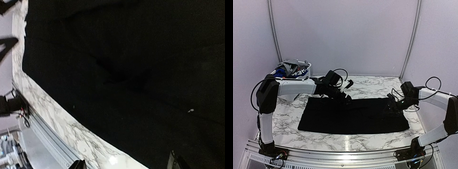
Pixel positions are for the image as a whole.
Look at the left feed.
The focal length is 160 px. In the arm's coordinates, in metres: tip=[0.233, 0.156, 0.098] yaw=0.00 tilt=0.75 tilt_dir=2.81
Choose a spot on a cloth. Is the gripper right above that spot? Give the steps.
Cloth: pixel (164, 43)
Spot straight below the gripper: (180, 119)
Offset right in the image ≈ -0.023 m
Offset up in the image ≈ 0.075 m
Image right, in the arm's axes = (cos(yaw), sin(yaw)) = (cos(0.00), sin(0.00)) = (1.000, 0.000)
Image up, in the arm's axes = (-sin(yaw), cos(yaw)) = (0.000, 1.000)
Move = offset right × image right + offset up × image up = -0.023 × (1.000, 0.000) + 0.075 × (0.000, 1.000) = (-0.023, 0.075) m
Goal = tip + move = (0.233, 0.156) + (-0.023, 0.075) = (0.210, 0.231) m
Length of the move = √((-0.023)² + 0.075²) = 0.078 m
Lined up (within 0.02 m)? 0.078 ≥ 0.02, so no
